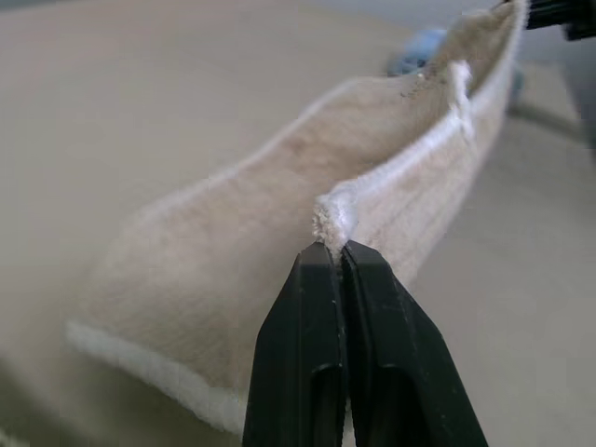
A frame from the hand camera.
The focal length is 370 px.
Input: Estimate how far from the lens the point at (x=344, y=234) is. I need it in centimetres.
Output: 9.1 cm.
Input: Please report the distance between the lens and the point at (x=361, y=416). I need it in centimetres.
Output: 6.4 cm.
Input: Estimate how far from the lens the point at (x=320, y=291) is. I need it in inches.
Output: 2.8 in.
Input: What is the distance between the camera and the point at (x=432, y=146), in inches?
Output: 5.1 in.
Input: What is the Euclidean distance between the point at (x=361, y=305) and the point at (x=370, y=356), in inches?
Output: 0.4 in.
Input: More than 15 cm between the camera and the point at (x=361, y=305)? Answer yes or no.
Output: No.
